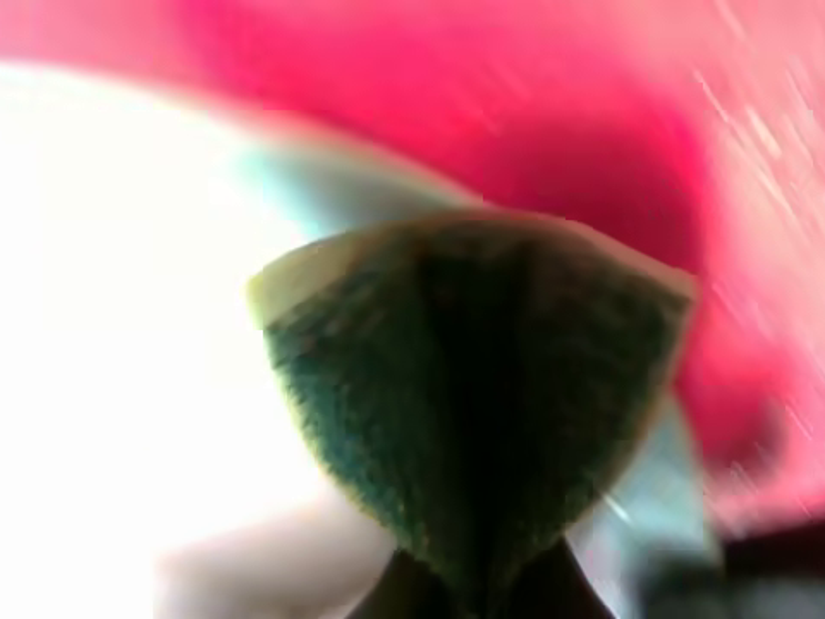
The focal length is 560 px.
> Do the fingers need to come up or go down in the wrist cam's view to aim at the green sponge?
(A) up (B) down
(A) up
